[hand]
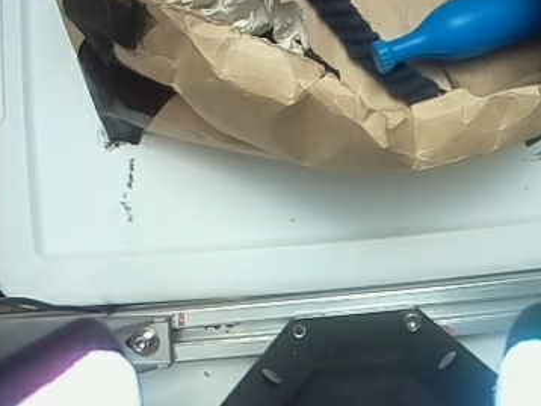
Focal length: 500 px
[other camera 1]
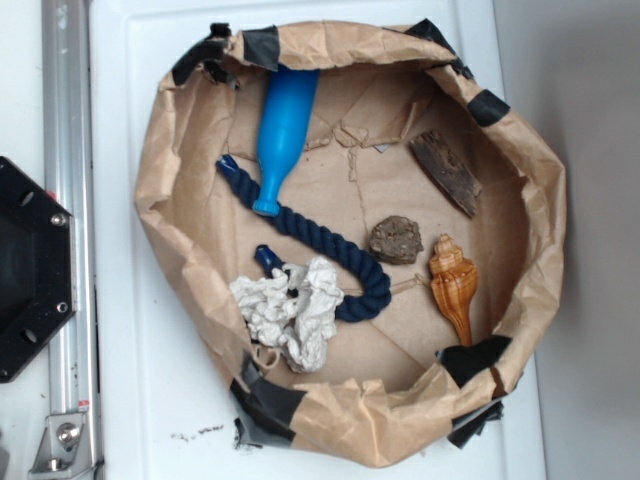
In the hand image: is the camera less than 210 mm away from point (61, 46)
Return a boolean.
False
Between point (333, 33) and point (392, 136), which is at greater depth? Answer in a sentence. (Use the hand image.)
Of point (333, 33) and point (392, 136), the camera is farther from point (333, 33).
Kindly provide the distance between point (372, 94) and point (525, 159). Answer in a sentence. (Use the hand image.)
The distance of point (372, 94) from point (525, 159) is about 99 mm.
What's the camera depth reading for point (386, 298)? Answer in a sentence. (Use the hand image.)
In camera coordinates, point (386, 298) has a depth of 286 mm.
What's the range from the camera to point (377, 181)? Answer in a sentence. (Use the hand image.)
Seen from the camera, point (377, 181) lies at a depth of 285 mm.
